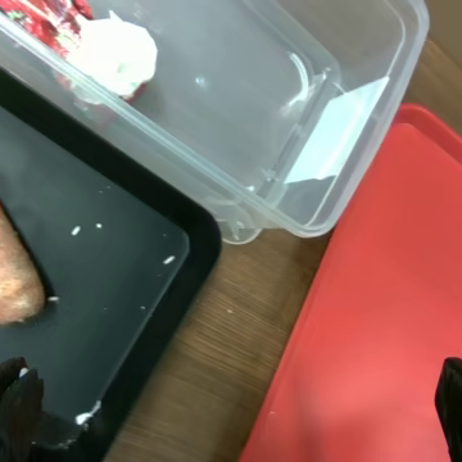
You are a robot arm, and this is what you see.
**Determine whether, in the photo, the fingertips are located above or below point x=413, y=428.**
Above

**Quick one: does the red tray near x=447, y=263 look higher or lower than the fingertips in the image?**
Higher

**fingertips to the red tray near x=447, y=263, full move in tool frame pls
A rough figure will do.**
Right: 21cm, down: 13cm, forward: 28cm

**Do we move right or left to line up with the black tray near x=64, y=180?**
Left

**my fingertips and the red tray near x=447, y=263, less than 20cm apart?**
No

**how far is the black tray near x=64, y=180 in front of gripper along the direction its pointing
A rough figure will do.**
19cm

